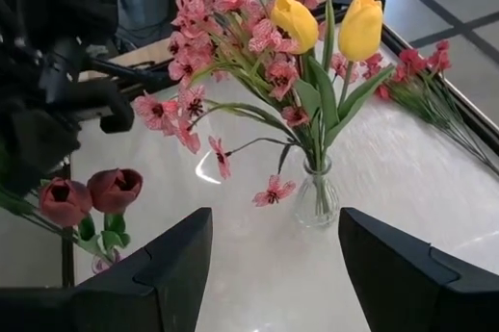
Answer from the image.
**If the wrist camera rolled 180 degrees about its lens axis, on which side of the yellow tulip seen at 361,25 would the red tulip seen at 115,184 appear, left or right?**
right

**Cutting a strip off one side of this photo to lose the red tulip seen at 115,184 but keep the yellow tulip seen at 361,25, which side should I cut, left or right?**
left

